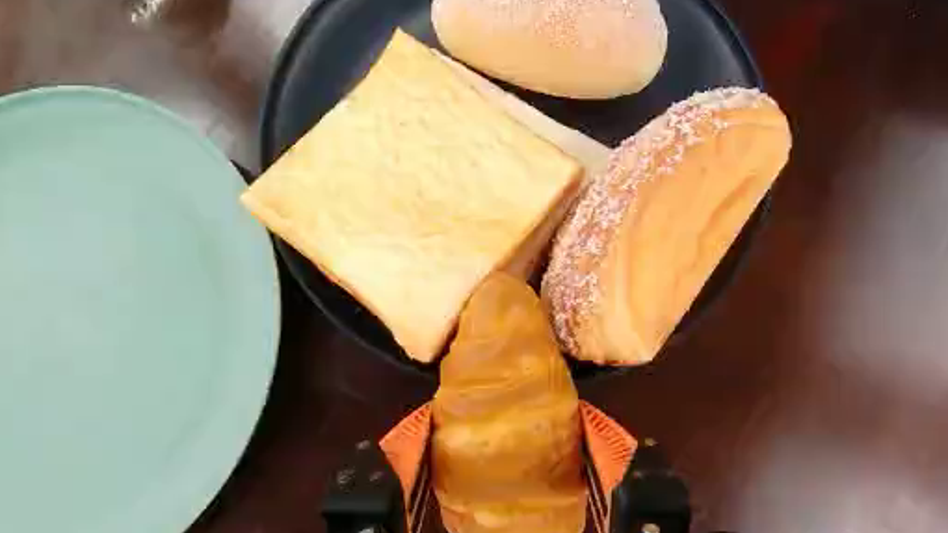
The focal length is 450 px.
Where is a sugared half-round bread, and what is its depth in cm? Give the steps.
Pixel: (666, 223)
Edge pixels: (595, 176), (720, 259)
Apparent span = √((720 - 595)² + (259 - 176)²) = 150 px
Real span ≈ 6.1 cm
Depth = focal length · real span / apparent span = 450 · 6.1 / 150 = 18.3 cm
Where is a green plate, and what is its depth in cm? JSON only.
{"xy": [71, 335], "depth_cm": 22.2}
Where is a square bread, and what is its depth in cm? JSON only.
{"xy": [406, 186], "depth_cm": 19.6}
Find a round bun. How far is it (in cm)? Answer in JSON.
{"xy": [551, 10], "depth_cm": 19.3}
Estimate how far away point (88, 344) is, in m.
0.221
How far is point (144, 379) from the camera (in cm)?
21.8
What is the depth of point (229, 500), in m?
0.214
